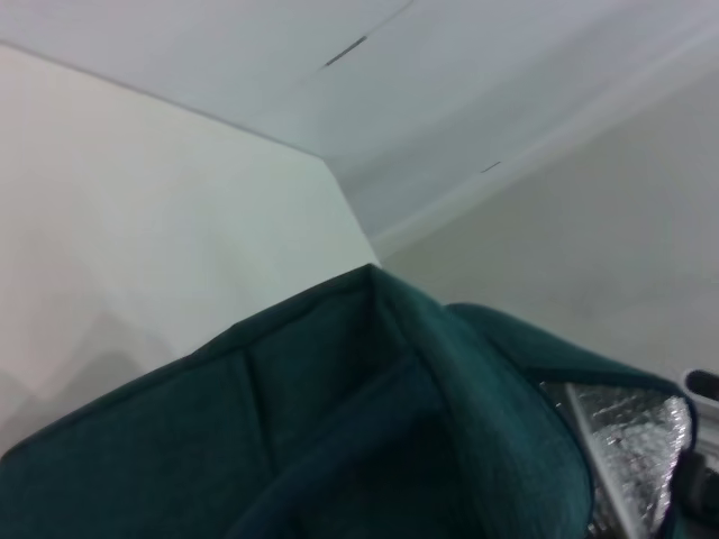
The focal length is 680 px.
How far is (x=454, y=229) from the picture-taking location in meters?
1.551

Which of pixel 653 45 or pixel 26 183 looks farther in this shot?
pixel 653 45

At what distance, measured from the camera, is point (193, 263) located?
46.6cm

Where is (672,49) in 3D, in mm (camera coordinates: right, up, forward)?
(502, 351, 1086)

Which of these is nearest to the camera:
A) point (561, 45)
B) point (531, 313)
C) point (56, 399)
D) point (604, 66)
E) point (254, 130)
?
point (56, 399)

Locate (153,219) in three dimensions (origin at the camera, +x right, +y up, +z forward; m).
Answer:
(-0.130, 0.035, 0.449)

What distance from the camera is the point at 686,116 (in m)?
1.405

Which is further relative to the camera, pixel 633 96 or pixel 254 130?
pixel 633 96

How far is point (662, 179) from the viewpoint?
1.435 meters

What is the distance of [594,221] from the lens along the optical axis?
1.477 metres

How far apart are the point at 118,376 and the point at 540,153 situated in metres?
1.147

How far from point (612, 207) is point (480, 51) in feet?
2.772

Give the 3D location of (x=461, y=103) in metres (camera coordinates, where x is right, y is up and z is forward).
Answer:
(0.137, 0.214, 0.866)

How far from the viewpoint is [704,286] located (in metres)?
1.445

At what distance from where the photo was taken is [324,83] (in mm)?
636

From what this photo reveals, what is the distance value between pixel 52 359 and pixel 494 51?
1.962 feet

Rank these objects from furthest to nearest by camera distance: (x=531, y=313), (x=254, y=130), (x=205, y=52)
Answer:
(x=531, y=313), (x=254, y=130), (x=205, y=52)

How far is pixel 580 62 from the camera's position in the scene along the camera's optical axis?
36.73 inches

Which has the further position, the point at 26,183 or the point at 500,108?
the point at 500,108

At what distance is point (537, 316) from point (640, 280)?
0.742 ft

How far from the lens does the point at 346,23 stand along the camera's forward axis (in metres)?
0.553

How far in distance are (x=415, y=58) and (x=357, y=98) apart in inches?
2.74

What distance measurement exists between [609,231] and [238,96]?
1100 millimetres
